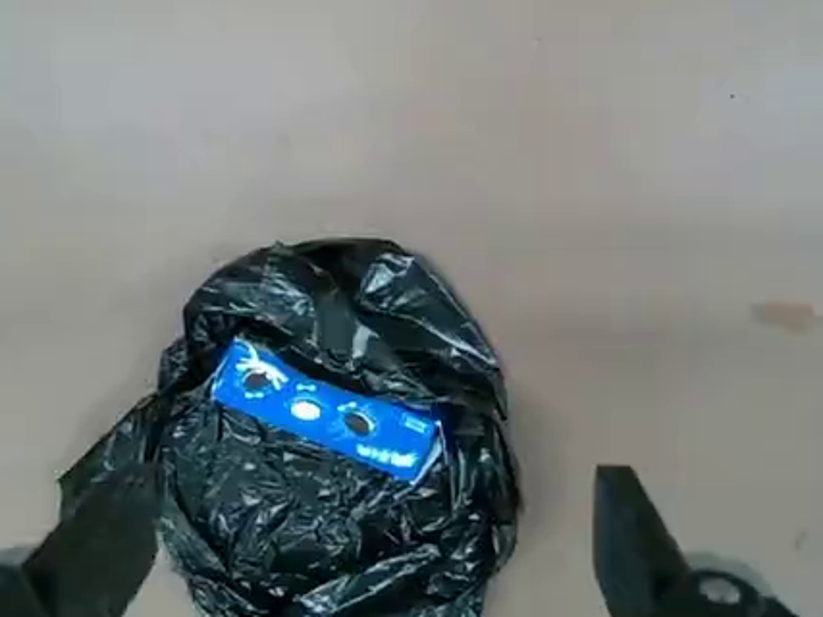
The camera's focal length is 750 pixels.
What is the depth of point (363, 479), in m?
0.65
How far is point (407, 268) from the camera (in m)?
0.60
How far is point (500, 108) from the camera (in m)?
0.62
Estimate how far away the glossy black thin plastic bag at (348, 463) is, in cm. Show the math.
True size ≈ 31.9 cm
Opposite edges: (176, 341), (495, 567)
Apparent size = sqrt((495 - 176)^2 + (567 - 341)^2) = 391 px
Distance from the camera = focal length * true size / apparent size = 750 * 31.9 / 391 = 61.2 cm
